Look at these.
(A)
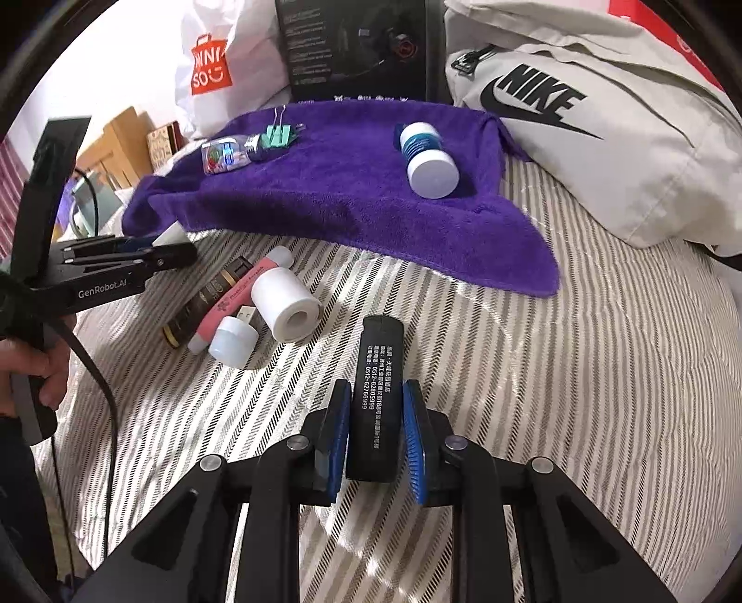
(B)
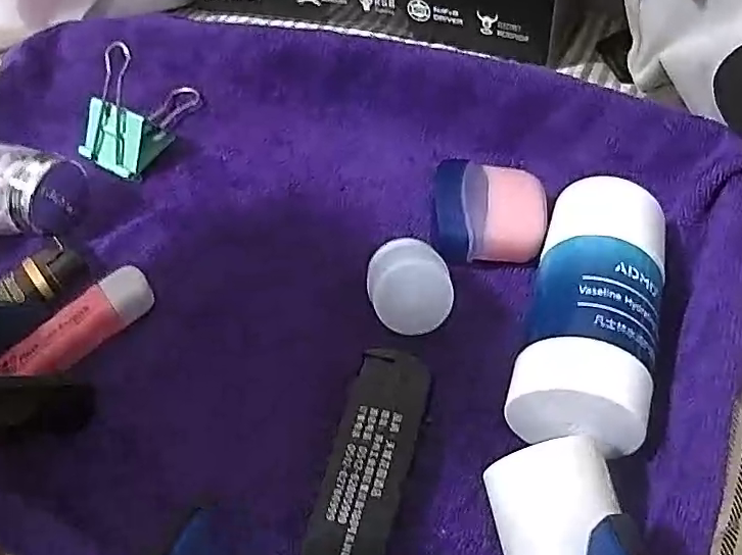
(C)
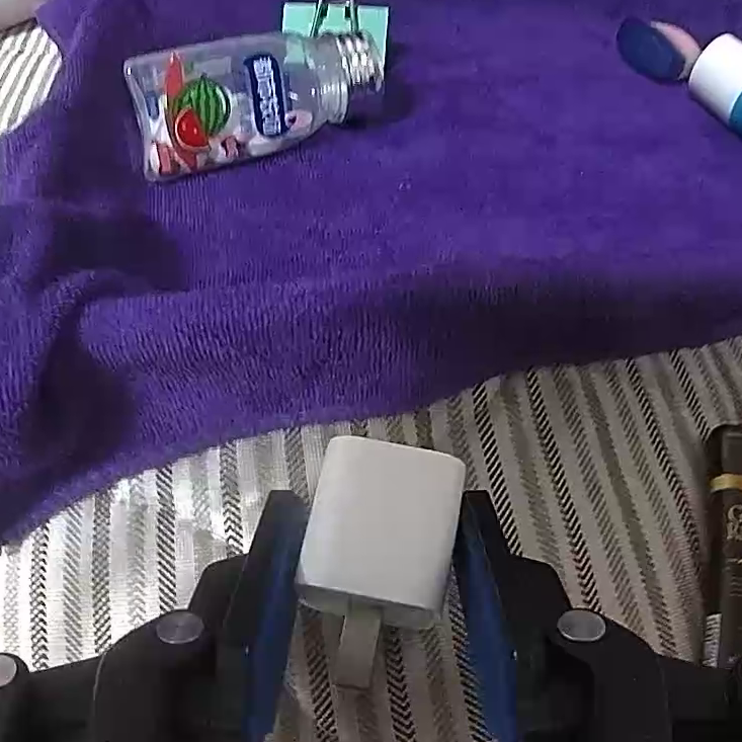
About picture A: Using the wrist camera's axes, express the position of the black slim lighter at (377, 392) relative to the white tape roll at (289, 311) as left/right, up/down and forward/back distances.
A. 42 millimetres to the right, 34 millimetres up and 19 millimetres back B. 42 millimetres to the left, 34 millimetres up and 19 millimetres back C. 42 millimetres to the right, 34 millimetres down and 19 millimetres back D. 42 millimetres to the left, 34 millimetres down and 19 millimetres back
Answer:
C
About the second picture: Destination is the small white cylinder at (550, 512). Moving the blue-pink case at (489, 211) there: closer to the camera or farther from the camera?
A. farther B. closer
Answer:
B
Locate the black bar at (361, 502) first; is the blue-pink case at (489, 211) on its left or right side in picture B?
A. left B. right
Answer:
B
